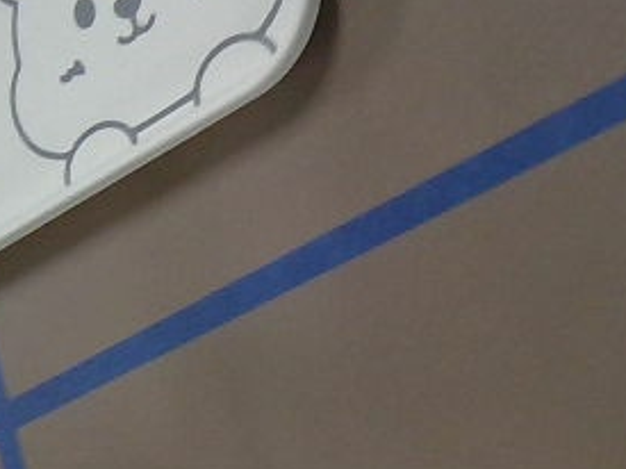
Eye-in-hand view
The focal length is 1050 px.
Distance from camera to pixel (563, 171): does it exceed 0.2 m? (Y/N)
Y

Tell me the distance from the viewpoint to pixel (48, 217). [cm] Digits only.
34.0

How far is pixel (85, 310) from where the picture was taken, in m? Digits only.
0.339

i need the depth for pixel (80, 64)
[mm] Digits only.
346

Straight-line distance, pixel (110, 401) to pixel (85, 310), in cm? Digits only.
3.1

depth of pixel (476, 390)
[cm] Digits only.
26.8

